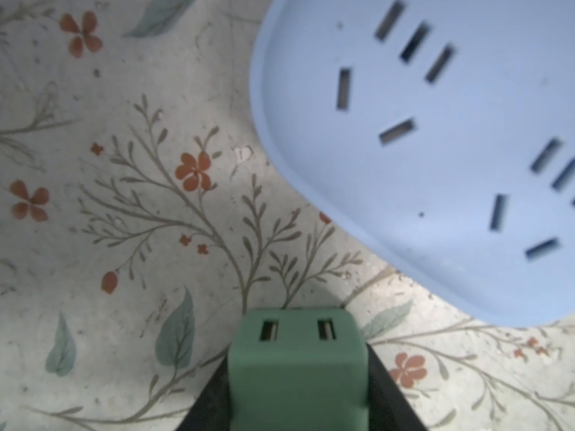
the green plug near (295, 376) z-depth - 7.2 cm
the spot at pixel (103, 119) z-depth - 8.4 cm
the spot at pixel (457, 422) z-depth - 9.9 cm
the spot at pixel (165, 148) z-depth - 8.5 cm
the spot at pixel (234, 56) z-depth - 7.9 cm
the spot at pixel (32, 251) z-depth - 9.5 cm
